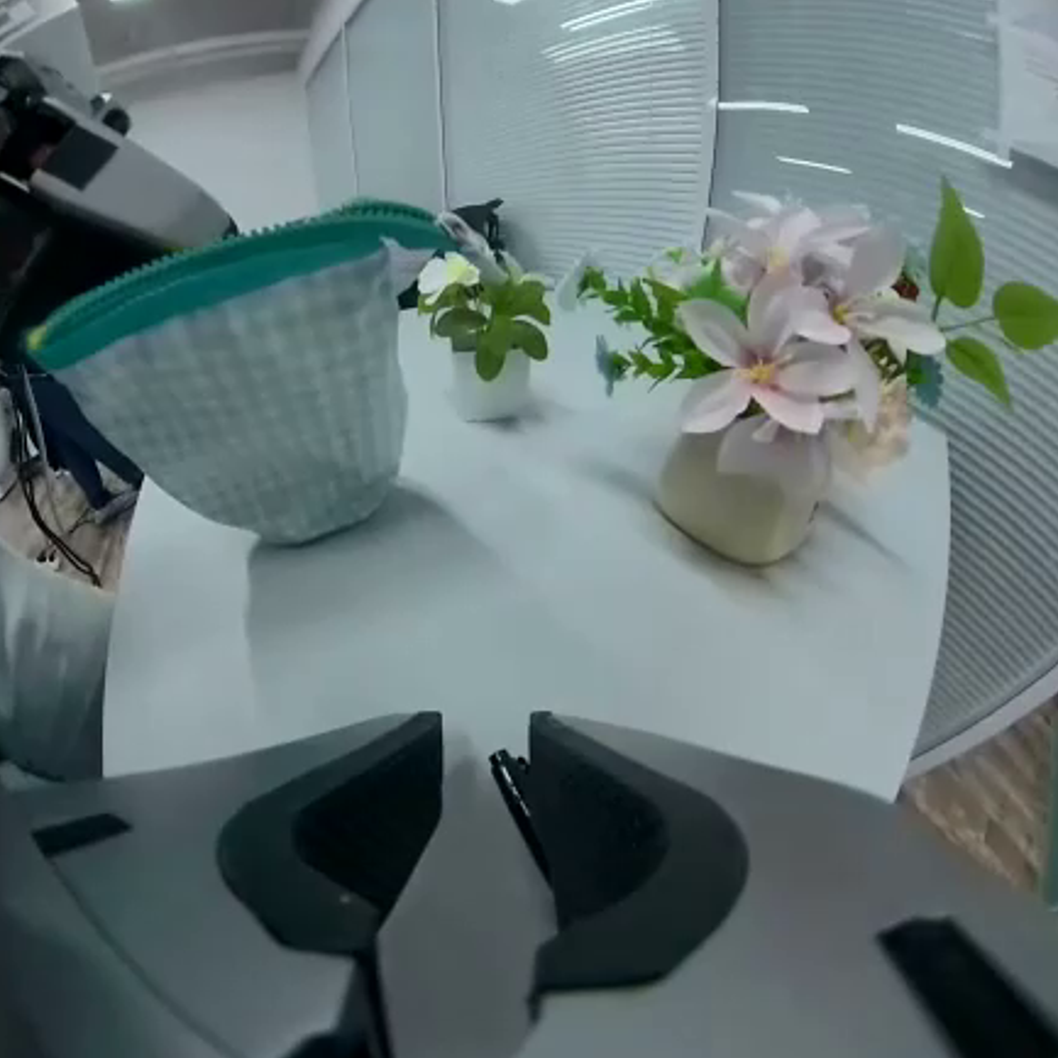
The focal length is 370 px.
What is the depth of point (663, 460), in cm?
27.5
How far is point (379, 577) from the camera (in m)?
0.196
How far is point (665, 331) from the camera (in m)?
0.149
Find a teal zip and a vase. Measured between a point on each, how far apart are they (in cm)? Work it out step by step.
Teal zip: pixel (201, 277), depth: about 7.9 cm
Vase: pixel (480, 399), depth: about 31.2 cm
Difference in the image plane: about 8.9 cm
Depth difference = 31.2 - 7.9 = 23.3 cm
Straight-line distance = sqrt(difference in the image plane^2 + depth difference^2) = sqrt(8.9^2 + 23.3^2) = 24.9 cm
